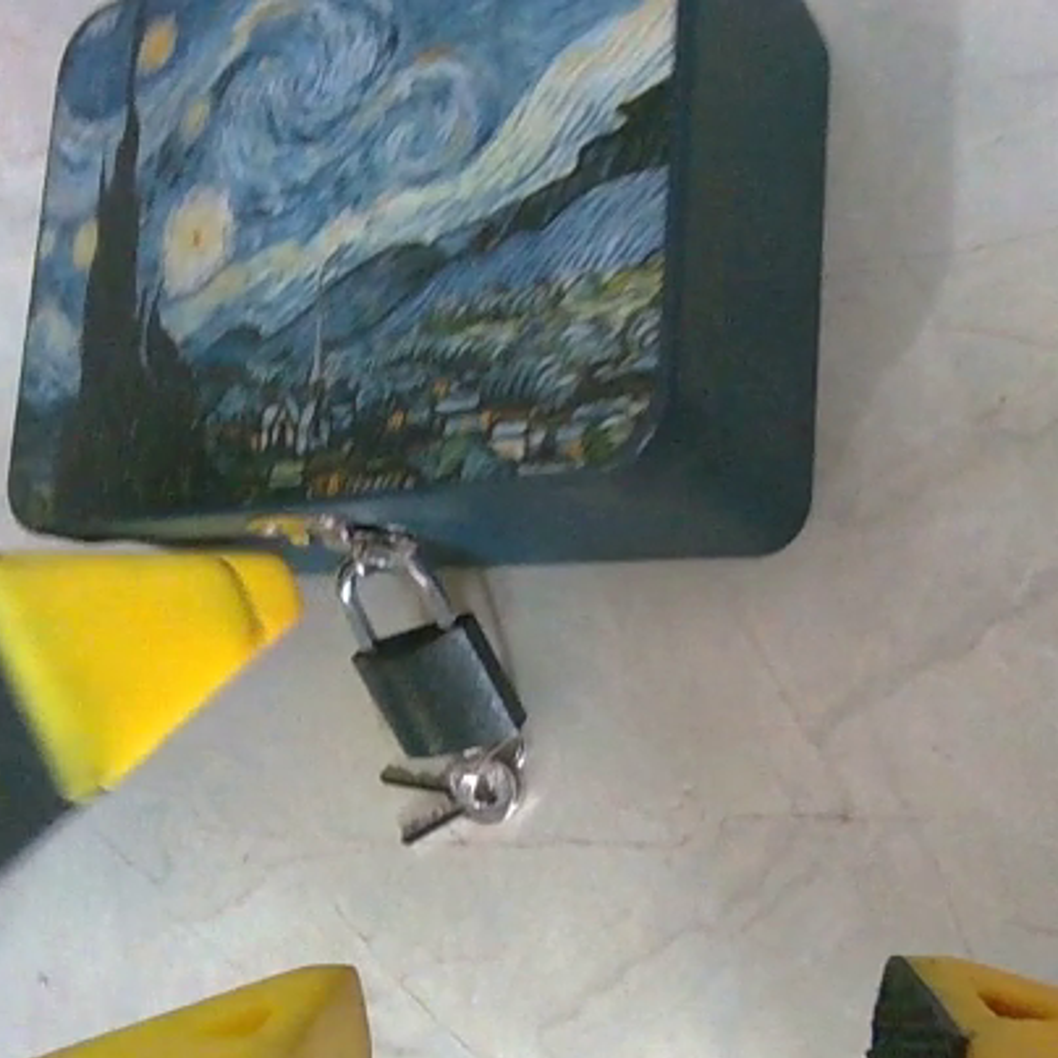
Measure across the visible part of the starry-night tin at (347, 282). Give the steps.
True span ~ 18.3 cm
Edge pixels: (32, 282), (818, 282)
Span in pixels = 818 - 32 = 786 px
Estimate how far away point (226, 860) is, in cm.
29.3
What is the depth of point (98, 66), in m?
0.242
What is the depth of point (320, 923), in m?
0.272
